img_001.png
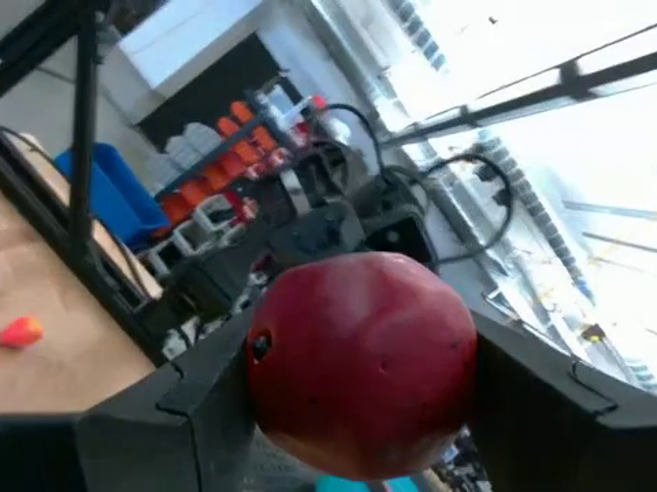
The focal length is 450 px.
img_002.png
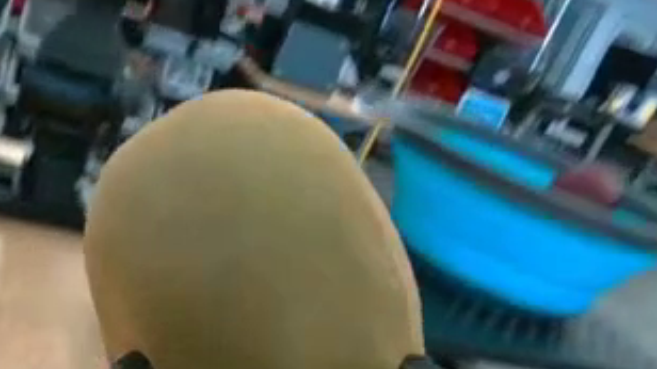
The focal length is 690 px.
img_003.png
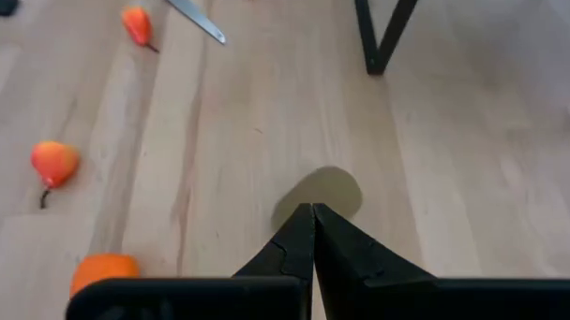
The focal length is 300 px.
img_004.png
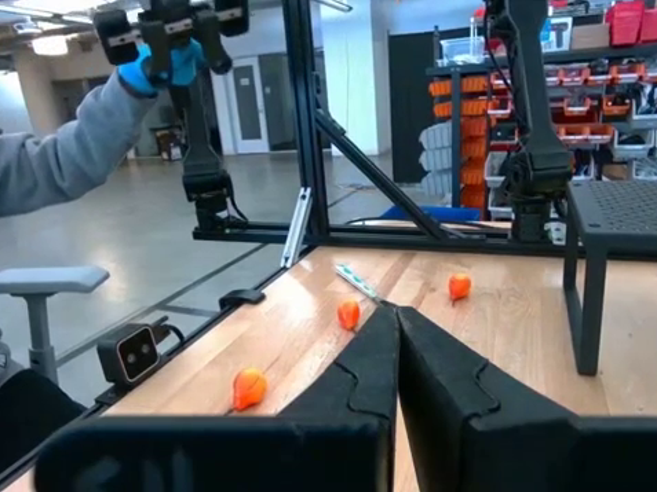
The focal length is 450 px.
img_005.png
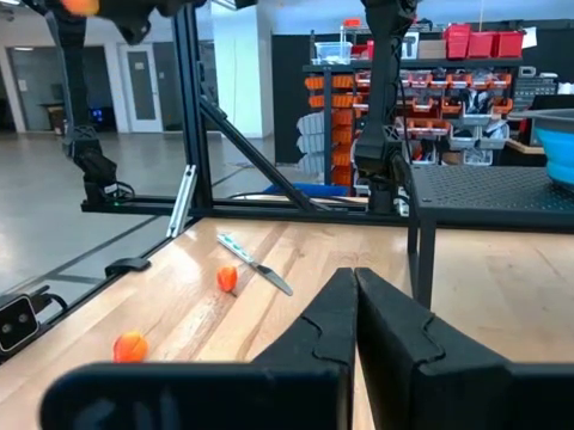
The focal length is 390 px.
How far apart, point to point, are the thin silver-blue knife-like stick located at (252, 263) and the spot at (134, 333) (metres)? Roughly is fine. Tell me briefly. roughly 0.22 m
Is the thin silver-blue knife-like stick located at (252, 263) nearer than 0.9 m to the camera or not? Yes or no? yes
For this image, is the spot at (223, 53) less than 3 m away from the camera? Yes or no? no
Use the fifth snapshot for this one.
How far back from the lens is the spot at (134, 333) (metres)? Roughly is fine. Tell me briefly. Roughly 0.39 m from the viewpoint.
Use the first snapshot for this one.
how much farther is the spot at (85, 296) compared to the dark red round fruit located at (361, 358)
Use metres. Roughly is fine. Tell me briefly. Around 0.47 m deeper.
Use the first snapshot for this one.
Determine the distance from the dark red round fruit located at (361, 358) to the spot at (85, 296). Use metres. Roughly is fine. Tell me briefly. roughly 0.56 m
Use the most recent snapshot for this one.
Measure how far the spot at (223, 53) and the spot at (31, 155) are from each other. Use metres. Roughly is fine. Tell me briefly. Roughly 2.80 m in a straight line.
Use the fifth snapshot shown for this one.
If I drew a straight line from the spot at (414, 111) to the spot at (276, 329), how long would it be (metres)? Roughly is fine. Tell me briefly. About 2.06 m apart.
